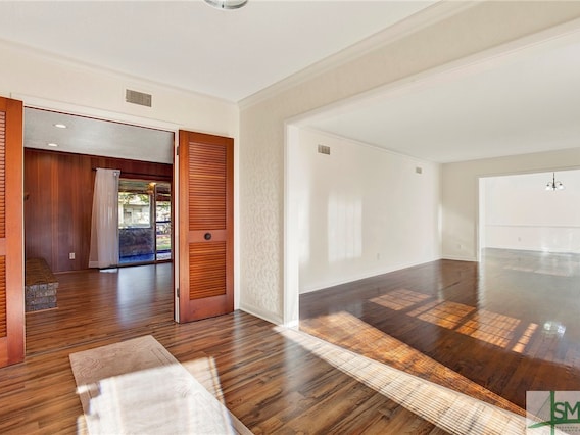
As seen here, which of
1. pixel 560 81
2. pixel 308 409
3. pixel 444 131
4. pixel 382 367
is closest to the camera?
pixel 308 409

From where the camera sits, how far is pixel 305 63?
300 cm

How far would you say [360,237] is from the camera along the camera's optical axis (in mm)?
5930

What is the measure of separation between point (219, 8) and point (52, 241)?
6.89 m

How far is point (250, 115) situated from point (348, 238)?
9.56 ft

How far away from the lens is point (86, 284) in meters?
5.84

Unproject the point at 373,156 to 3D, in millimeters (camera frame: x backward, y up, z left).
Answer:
(-6269, 1267, -1746)

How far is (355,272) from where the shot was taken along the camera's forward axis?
5819mm

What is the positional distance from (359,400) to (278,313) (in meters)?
1.58

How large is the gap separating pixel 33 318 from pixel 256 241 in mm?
2925

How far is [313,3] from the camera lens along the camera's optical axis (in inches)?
83.7

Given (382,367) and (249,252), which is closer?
(382,367)

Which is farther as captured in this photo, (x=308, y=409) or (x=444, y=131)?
(x=444, y=131)

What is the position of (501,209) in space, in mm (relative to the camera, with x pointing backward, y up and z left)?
(-11271, 295, -8124)

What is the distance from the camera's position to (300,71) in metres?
3.15

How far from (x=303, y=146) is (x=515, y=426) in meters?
4.16

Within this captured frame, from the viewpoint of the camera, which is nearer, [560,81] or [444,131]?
[560,81]

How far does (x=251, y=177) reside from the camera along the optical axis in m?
3.91

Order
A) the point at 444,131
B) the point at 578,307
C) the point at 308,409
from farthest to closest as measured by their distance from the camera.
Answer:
the point at 444,131 → the point at 578,307 → the point at 308,409

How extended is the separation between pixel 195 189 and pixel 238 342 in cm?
181

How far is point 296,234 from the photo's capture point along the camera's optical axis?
351 centimetres

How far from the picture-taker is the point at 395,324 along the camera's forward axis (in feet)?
11.4

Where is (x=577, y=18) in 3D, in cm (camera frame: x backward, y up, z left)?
(-154, 105, -152)
